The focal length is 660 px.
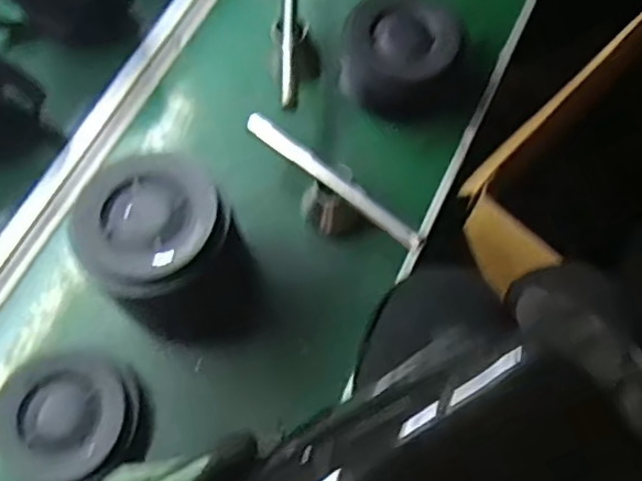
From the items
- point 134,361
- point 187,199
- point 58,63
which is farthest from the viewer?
point 58,63

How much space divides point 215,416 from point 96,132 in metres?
0.32

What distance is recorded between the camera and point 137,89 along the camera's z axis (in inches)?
28.71

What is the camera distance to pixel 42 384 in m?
0.59

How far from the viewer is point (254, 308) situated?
635 mm

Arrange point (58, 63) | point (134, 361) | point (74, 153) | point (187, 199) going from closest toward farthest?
point (187, 199), point (134, 361), point (74, 153), point (58, 63)

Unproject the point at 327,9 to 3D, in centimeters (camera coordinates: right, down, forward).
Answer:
(0.8, -27.5, 77.7)

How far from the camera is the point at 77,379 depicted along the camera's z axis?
59.9cm

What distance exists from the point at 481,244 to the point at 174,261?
1.055ft

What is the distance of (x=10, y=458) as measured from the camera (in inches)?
22.71

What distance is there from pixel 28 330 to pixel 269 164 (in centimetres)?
27.8

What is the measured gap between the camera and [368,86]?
654 mm

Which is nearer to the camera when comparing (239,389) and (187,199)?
(187,199)

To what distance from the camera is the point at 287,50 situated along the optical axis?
66.2 centimetres

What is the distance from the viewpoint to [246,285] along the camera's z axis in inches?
25.02

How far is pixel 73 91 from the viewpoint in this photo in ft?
2.56

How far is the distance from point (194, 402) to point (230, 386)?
0.04 metres

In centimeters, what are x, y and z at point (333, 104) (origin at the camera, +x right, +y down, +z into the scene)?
(1.4, -14.8, 71.2)

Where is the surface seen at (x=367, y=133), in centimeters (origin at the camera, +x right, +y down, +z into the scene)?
(5.1, -11.7, 71.7)

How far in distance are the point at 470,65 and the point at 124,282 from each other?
0.46m

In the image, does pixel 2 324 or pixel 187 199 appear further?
pixel 2 324

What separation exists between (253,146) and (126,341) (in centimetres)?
22.1
